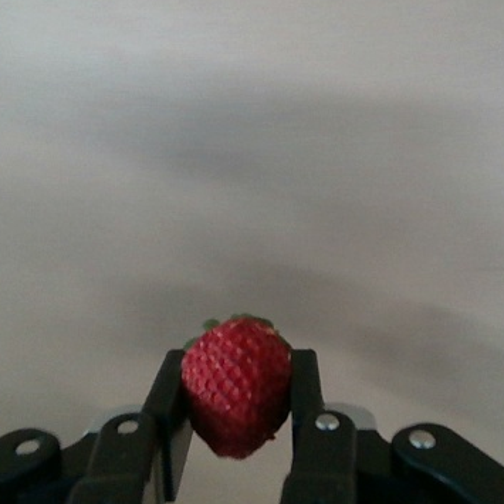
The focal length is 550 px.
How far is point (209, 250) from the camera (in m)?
0.241
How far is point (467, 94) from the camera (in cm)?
20.1
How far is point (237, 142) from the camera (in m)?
0.233
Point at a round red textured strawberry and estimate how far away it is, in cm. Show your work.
Pixel: (237, 368)
Edges: (236, 315), (236, 457)
Size in pixels = 457 - 315 = 142 px
True size ≈ 3.4 cm
Depth = focal length * true size / size in pixels = 550 * 3.4 / 142 = 13.2 cm
